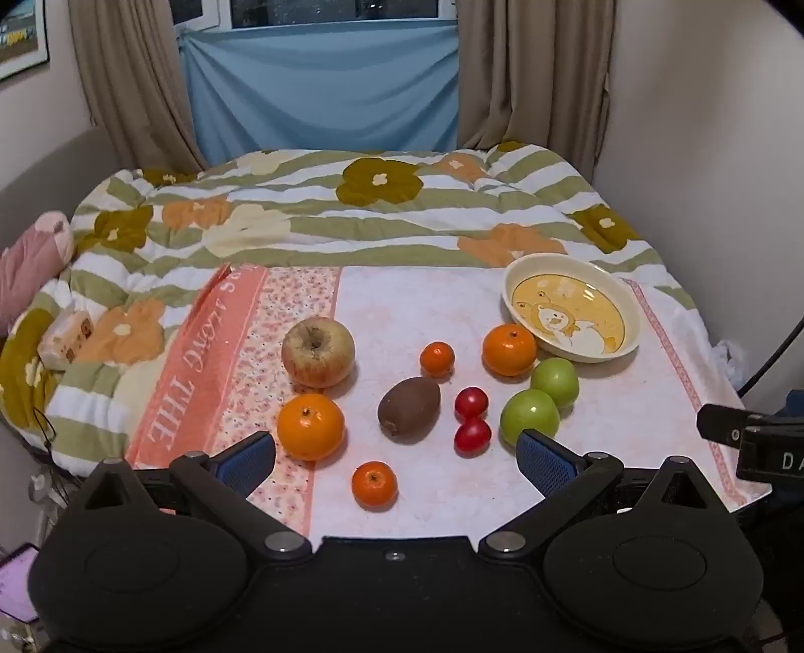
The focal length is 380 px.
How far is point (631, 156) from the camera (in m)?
1.091
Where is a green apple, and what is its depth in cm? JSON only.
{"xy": [531, 409], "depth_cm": 31.7}
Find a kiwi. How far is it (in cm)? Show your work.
Position in the image: (408, 407)
Edges: (379, 421), (439, 390)
Apparent size = sqrt((439 - 379)^2 + (421 - 390)^2) = 68 px
Actual size ≈ 6.4 cm
Distance = focal length * actual size / apparent size = 380 * 6.4 / 68 = 35.8 cm
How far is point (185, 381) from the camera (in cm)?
34.7
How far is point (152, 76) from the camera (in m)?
0.929
